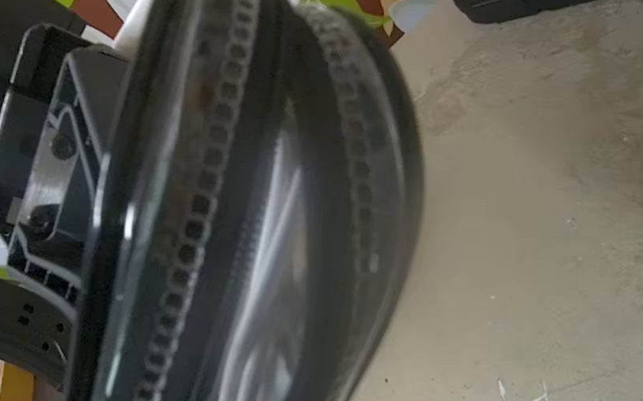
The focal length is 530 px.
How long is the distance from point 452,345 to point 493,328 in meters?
0.033

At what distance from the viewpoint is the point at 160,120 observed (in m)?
0.072

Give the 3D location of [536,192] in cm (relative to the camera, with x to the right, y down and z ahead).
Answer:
(16.7, -0.5, 46.8)

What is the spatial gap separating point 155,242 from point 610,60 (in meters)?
0.511

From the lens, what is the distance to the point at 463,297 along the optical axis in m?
0.453

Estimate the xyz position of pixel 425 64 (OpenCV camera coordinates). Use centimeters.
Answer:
(11.2, -14.5, 64.3)

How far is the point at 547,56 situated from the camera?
54.2 centimetres

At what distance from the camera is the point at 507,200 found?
480 millimetres

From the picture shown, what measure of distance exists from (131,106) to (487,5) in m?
0.569

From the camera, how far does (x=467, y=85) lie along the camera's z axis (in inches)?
22.99

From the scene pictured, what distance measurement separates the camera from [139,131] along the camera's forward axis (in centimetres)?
7.3

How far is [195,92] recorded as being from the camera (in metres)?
0.073

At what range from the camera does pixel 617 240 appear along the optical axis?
16.22 inches

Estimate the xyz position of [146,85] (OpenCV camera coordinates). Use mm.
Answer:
(-25, -15, 74)

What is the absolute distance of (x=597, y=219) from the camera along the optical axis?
42.8cm

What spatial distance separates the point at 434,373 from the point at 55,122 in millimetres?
363
